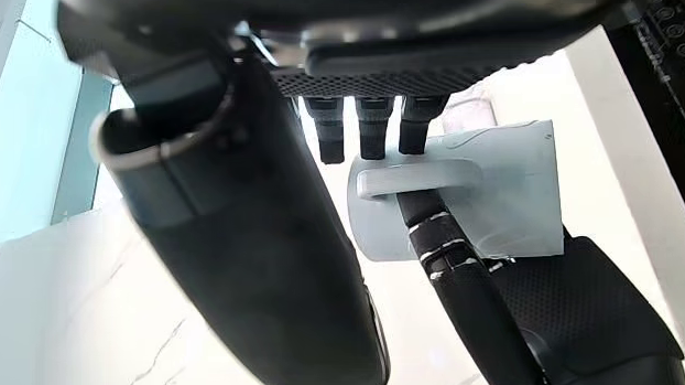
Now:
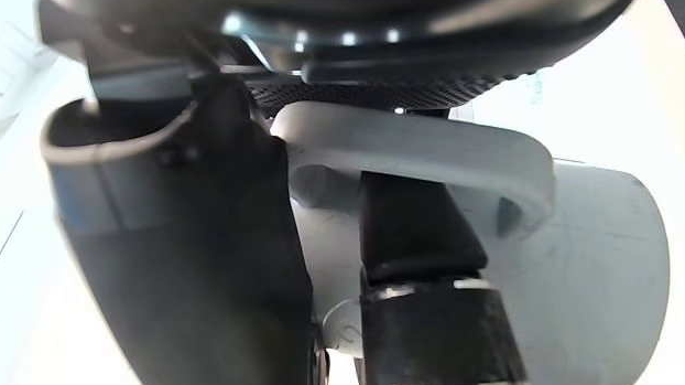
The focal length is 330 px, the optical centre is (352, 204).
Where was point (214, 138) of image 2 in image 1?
moved
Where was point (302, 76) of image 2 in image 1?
on the gripper
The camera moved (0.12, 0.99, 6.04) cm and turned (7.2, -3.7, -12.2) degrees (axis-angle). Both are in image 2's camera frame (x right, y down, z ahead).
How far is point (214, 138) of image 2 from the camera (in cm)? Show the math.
Match in image 1: it moved, so can't triangulate
Depth ≈ 5.0 cm
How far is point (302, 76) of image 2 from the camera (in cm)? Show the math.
Match in image 1: it moves with the camera, so can't triangulate
Depth ≈ 5.7 cm
